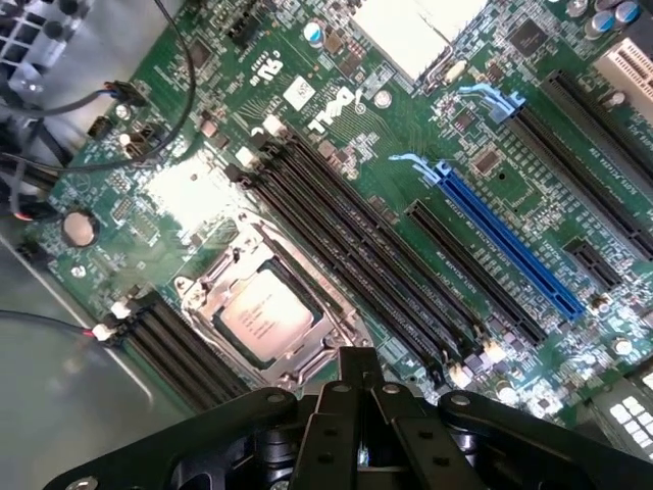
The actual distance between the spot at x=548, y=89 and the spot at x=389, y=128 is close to 71 mm.
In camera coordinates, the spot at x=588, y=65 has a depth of 173 mm.
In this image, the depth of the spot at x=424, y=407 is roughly 105 mm.
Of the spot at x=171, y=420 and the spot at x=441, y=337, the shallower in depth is the spot at x=441, y=337.
